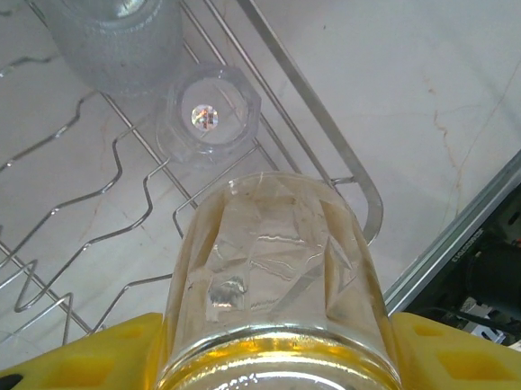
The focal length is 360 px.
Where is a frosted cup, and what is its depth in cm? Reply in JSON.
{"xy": [117, 36], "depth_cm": 15.8}
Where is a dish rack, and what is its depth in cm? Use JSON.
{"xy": [89, 211], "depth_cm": 25.3}
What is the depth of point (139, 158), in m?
0.258
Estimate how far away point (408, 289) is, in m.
0.332
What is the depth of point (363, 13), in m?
0.291
